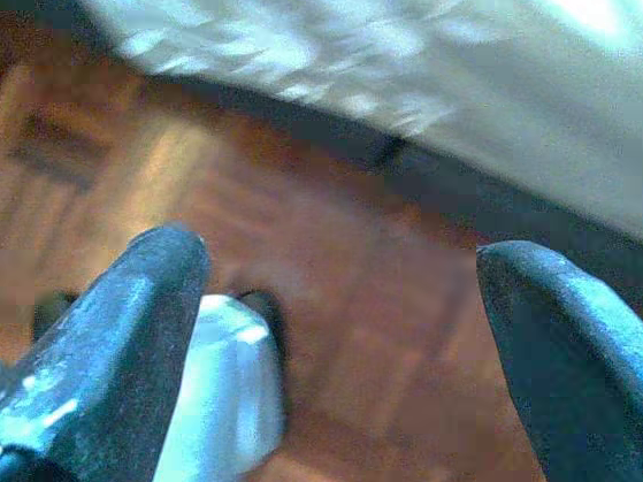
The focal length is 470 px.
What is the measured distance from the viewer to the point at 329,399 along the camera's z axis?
647 mm

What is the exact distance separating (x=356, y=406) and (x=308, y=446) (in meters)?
0.085

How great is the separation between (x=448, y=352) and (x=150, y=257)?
611 mm

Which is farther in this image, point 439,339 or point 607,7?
point 439,339

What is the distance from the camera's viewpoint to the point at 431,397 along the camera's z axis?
25.18 inches

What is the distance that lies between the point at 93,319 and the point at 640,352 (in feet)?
0.239

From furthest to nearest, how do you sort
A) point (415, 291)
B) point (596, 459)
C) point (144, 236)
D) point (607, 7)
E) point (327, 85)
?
point (415, 291) → point (327, 85) → point (607, 7) → point (144, 236) → point (596, 459)

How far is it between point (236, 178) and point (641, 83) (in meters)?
0.499

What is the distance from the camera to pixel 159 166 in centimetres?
64.6

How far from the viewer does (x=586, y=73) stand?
0.788 ft

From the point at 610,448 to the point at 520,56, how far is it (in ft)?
0.778

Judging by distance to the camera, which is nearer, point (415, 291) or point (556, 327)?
point (556, 327)

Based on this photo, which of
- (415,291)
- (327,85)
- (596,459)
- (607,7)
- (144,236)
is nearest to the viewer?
(596,459)

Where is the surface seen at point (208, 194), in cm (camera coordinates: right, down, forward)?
(-15.6, -6.4, 64.5)

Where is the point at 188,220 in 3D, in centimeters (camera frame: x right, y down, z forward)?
(-18.5, -2.9, 64.8)

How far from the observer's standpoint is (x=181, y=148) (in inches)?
25.36

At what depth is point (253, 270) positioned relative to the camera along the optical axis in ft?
2.120

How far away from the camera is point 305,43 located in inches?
12.83

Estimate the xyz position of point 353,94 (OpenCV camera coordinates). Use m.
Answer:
(0.026, -0.118, 0.371)

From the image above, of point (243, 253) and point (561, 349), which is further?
point (243, 253)

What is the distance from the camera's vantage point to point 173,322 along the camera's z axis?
0.076 m

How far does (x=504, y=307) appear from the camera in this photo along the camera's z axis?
9.0 cm

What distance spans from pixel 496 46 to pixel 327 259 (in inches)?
16.64
